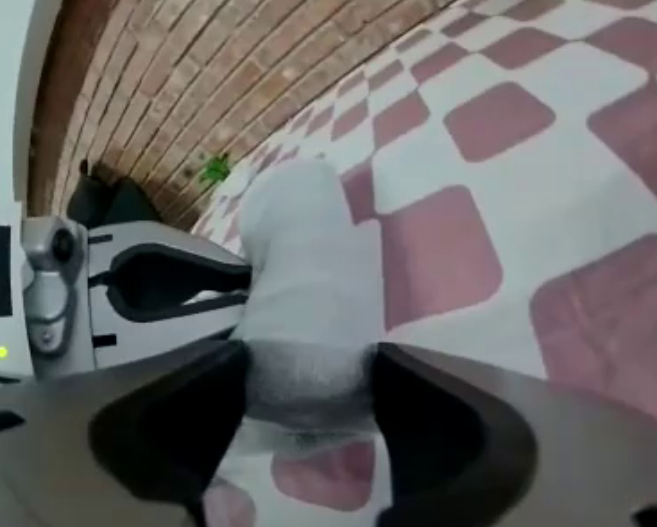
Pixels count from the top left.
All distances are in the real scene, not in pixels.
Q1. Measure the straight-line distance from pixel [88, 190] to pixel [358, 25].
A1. ~989 mm

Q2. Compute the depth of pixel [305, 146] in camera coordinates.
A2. ~406 mm

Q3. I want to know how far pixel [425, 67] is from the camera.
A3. ~284 mm

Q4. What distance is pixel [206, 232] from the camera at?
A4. ~514 mm

